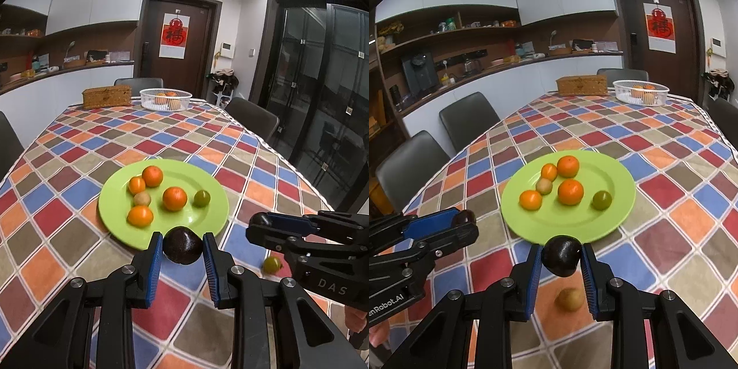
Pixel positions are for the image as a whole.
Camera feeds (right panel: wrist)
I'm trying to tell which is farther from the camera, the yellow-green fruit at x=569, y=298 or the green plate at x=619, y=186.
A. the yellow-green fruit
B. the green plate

B

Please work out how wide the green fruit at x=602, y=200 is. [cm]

2.8 cm.

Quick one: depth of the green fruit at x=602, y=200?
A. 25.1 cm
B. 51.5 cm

A

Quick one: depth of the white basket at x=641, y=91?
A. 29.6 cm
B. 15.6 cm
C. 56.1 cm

C

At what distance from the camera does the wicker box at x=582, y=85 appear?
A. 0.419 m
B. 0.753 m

B

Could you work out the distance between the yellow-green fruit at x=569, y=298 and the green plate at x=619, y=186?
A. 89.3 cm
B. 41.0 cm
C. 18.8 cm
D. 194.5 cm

C

